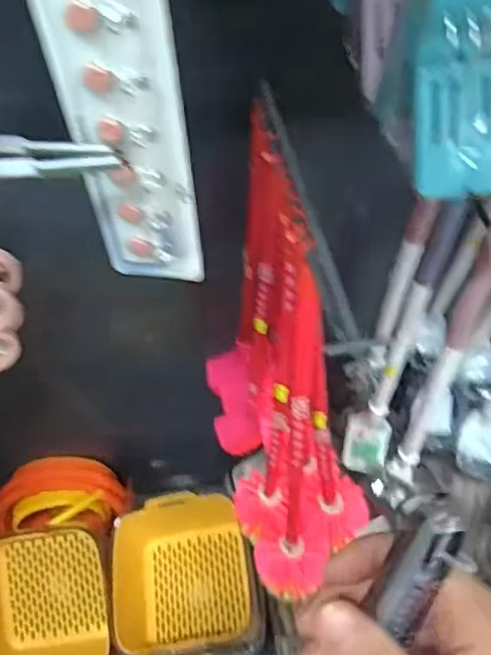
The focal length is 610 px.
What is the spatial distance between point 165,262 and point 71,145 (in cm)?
13.8

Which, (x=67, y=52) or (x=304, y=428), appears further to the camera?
(x=304, y=428)

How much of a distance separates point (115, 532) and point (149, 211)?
0.701 m

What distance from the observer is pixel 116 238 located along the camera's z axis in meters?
0.567

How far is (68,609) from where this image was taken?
1068 millimetres

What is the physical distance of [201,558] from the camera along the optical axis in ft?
3.612

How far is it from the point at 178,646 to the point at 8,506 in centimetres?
46.1

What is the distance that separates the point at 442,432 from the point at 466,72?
65.8cm

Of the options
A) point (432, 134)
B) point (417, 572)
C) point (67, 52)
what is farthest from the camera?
point (67, 52)

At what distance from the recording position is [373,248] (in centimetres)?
97.2

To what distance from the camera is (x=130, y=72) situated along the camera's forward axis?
0.417m

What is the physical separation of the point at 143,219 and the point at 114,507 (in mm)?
872

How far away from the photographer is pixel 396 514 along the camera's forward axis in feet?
2.733

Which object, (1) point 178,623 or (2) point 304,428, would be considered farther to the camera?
(1) point 178,623

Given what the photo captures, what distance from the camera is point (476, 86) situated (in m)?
0.320

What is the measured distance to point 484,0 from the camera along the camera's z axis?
0.288 m

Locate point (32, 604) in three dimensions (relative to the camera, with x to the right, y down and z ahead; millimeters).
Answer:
(-379, 489, 1064)

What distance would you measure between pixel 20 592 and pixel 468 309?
918 millimetres

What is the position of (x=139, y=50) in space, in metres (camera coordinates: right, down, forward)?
(-0.072, -0.186, 0.403)

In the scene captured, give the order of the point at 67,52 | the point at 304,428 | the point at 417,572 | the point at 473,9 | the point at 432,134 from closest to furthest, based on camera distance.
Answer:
the point at 417,572 < the point at 473,9 < the point at 432,134 < the point at 67,52 < the point at 304,428

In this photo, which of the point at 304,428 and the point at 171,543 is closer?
the point at 304,428

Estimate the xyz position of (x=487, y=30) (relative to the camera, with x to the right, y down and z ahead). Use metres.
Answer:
(0.114, -0.141, 0.297)

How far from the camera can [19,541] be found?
1.077 m
